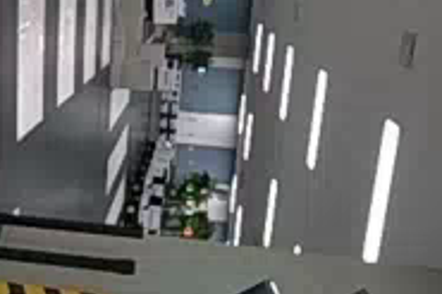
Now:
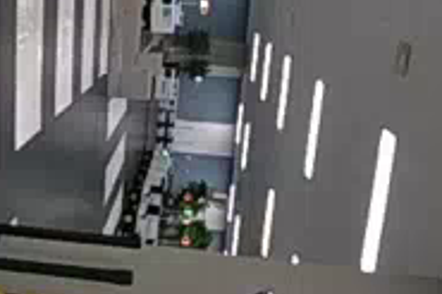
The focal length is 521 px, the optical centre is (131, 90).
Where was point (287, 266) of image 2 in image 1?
[289, 256]
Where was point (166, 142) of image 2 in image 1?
[168, 133]
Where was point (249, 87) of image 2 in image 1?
[252, 78]
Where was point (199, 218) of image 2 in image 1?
[202, 209]
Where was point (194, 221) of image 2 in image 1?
[197, 211]
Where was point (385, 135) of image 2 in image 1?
[389, 125]
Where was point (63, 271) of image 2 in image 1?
[65, 261]
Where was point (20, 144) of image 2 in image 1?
[22, 134]
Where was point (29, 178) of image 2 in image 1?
[32, 168]
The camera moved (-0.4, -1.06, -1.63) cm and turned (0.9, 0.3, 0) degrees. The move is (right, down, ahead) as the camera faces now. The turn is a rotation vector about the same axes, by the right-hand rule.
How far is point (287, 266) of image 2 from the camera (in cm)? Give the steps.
In image 1: (289, 256)
Lens distortion: small
Without the rotation = (289, 256) rotated by (-0.9, -0.3, 0) degrees = (287, 265)
Shift in y = 265 - 266 = -1 px, too small to triangulate
Depth by eye ~ 309.7 cm
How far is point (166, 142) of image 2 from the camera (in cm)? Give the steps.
In image 1: (168, 133)
Lens distortion: small
Without the rotation = (168, 133) rotated by (-0.9, -0.3, 0) degrees = (165, 141)
Shift in x = 165 - 166 = -1 px, too small to triangulate
Depth by eye ~ 1268.4 cm
